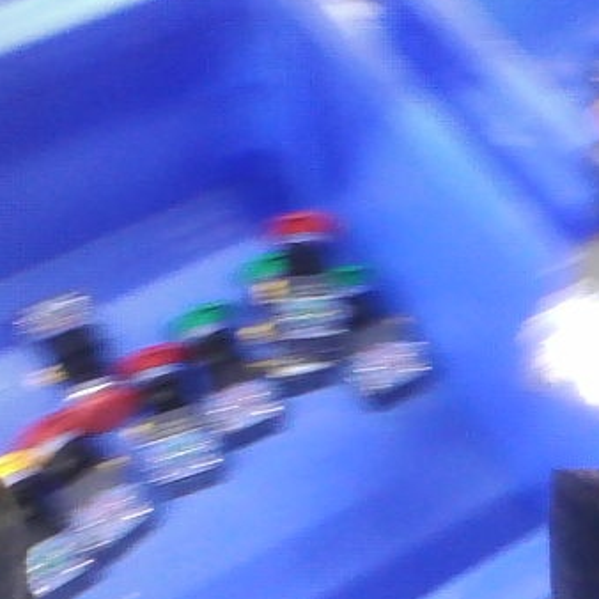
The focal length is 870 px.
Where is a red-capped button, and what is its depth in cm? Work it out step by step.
Location: (291, 224)
Opposite edges: (269, 226), (336, 221)
Size in the image = sqrt((336 - 269)^2 + (226 - 221)^2) = 67 px
True size: about 3.7 cm
Depth = focal length * true size / size in the image = 870 * 3.7 / 67 = 48.0 cm
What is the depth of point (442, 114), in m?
0.371
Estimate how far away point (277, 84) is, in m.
0.485
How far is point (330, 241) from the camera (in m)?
0.475
